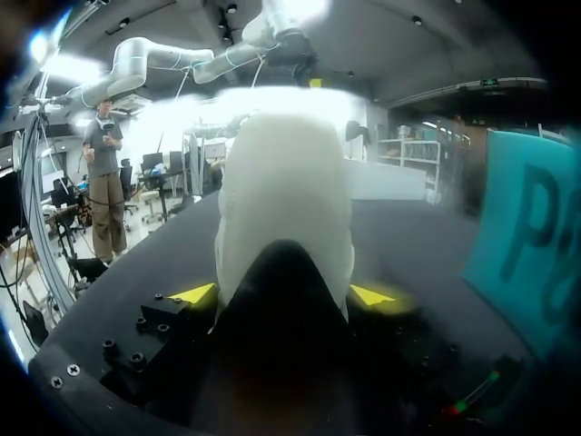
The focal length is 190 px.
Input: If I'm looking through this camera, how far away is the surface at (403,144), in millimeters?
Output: Close to 3366 mm.
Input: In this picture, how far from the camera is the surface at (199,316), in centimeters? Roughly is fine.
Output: I'd estimate 8 cm.
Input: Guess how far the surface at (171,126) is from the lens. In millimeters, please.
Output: Close to 3683 mm.
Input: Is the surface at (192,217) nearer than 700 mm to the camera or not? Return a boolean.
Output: True
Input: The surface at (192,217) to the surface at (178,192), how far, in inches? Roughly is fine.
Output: About 159 in, straight-line.
